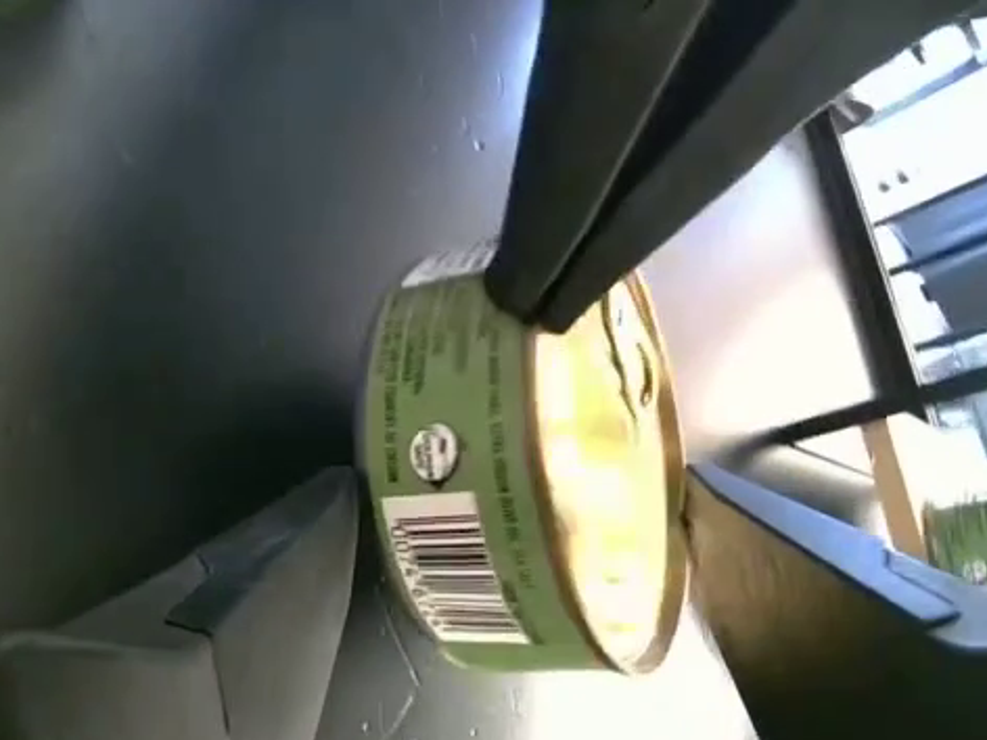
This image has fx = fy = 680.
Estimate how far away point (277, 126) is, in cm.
17.6
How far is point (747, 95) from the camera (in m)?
0.083
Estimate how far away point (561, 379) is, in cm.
10.3
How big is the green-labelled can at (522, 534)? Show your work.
Physical size ≈ 5.4 cm
Edge pixels: (522, 327), (522, 669)
Apparent size = 669 − 327 = 342 px
